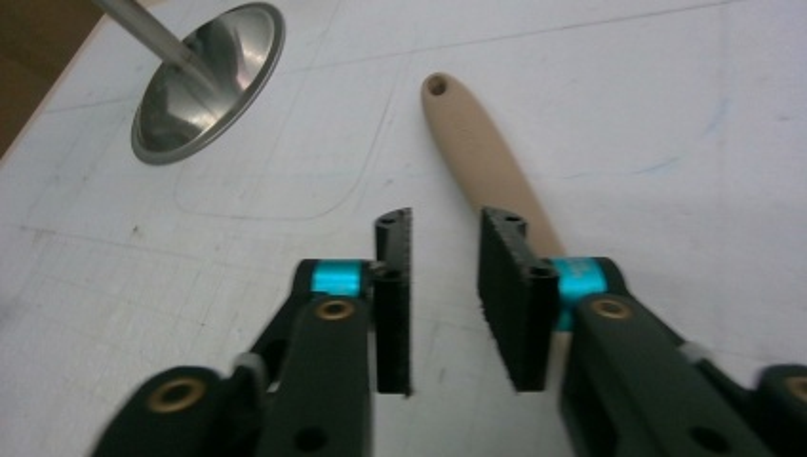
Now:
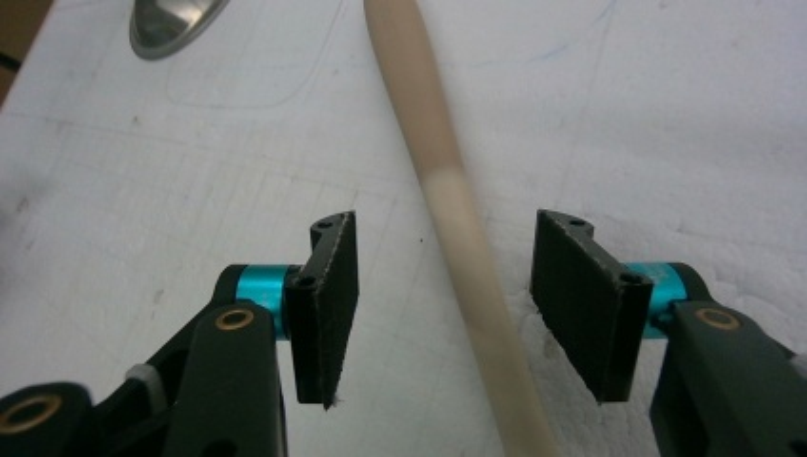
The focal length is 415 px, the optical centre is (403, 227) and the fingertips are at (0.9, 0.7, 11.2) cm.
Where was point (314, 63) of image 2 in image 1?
[361, 172]
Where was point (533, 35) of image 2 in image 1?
[631, 145]
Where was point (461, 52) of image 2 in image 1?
[545, 162]
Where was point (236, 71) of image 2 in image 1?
[263, 179]
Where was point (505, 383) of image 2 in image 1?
out of view
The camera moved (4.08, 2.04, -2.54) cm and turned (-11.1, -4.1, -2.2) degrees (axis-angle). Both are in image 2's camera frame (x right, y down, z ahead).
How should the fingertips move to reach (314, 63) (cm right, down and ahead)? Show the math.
Same point in image 1: (361, 172)
Lens distortion: small
Without the rotation = (361, 172) rotated by (11.1, 4.1, 2.2) degrees = (393, 86)
Shift in x = 393 - 314 = 79 px
Pixels from centre = 393 - 403 = -10 px
Depth = (focal length · move right - pixels from centre · move ahead) / shift = (415 · 4.08 - (-10) · (-2.54)) / 79 = (1693.2 - 25.4) / 79 = 1667.8 / 79 = 21.1 cm
Right of the camera = (x - centre x) · depth / focal length = (314 - 403) · 21.1 / 415 = -4.5 cm
Down from the camera = (y - centre y) · depth / focal length = (63 - 227) · 21.1 / 415 = -8.3 cm
Offset = (right, down, depth) - fingertips = (-4.5, -8.3, 21.1) - (0.9, 0.7, 11.2) = (-5.4, -9.0, 9.9) cm
Would the fingertips close on that exact spot? no
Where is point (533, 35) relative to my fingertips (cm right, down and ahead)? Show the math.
Same point in image 1: (631, 145)
Lens distortion: small
Without the rotation = (631, 145) rotated by (11.1, 4.1, 2.2) degrees = (692, 62)
Shift in x = 692 - 533 = 159 px
Pixels from centre = 692 - 403 = 289 px
Depth = (focal length · move right - pixels from centre · move ahead) / shift = (415 · 4.08 - 289 · (-2.54)) / 159 = (1693.2 - (-734.06)) / 159 = 2427.26 / 159 = 15.3 cm
Right of the camera = (x - centre x) · depth / focal length = (533 - 403) · 15.3 / 415 = 4.8 cm
Down from the camera = (y - centre y) · depth / focal length = (35 - 227) · 15.3 / 415 = -7.1 cm
Offset = (right, down, depth) - fingertips = (4.8, -7.1, 15.3) - (0.9, 0.7, 11.2) = (3.9, -7.8, 4.1) cm
Would the fingertips close on that exact spot? no
